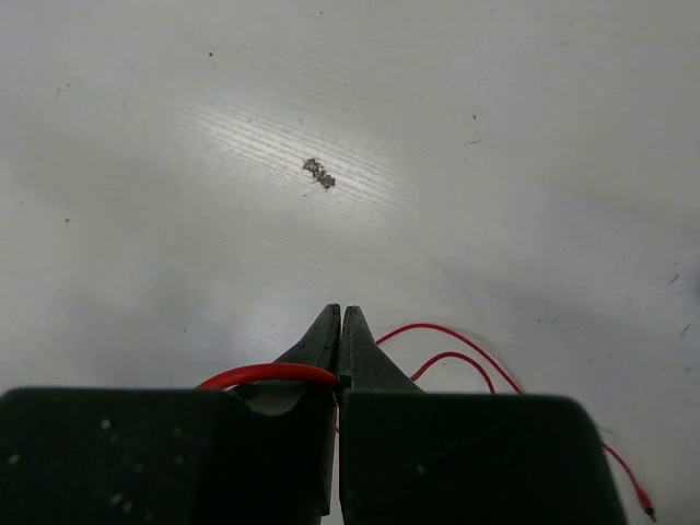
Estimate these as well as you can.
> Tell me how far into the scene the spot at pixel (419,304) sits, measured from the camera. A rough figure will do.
I'd say 33 cm.
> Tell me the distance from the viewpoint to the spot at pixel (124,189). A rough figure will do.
Its depth is about 36 cm.
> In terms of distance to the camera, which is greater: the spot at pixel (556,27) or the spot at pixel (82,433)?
The spot at pixel (556,27), by depth.
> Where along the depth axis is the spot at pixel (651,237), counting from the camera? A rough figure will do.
Around 29 cm.
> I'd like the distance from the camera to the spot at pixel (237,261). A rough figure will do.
Roughly 35 cm from the viewpoint.
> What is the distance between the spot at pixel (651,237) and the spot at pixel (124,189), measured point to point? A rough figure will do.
They're about 41 cm apart.
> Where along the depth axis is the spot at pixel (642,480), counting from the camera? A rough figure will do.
Approximately 32 cm.
